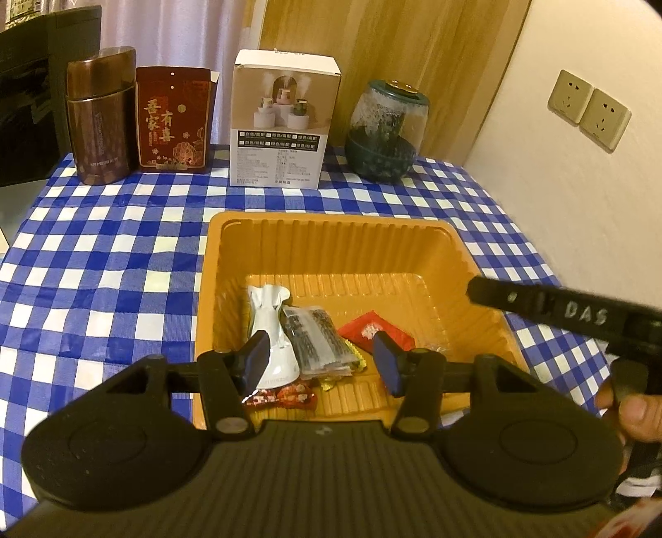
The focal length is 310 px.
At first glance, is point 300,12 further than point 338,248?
Yes

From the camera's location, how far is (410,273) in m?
0.37

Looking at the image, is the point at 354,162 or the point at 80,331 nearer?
the point at 80,331

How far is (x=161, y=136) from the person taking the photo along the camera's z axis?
37.0cm

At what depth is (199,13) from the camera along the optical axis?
83.9 centimetres

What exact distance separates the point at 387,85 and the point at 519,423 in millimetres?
482

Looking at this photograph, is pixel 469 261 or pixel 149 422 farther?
pixel 469 261

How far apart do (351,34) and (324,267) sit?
389 mm

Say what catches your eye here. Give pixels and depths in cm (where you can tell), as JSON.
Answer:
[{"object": "dark red box", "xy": [173, 120], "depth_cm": 35.9}, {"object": "brown canister", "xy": [101, 120], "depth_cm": 30.6}, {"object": "white packet", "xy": [271, 326]}, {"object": "orange plastic tray", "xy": [339, 240], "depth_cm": 32.6}, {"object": "glass jar", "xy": [387, 132]}, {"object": "small red-and-white sweet", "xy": [286, 397], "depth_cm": 22.7}]

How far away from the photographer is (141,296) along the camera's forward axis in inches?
10.64

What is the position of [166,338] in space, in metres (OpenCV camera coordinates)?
(-0.142, 0.069, 0.250)

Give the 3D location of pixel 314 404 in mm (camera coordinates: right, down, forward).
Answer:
(-7, 117, 236)

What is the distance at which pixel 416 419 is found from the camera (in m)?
0.06

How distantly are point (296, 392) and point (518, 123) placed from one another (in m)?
0.64

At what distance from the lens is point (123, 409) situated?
56mm

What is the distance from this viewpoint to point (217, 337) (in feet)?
0.69

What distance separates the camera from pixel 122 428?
0.05 metres

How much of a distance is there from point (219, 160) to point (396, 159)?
28.9cm
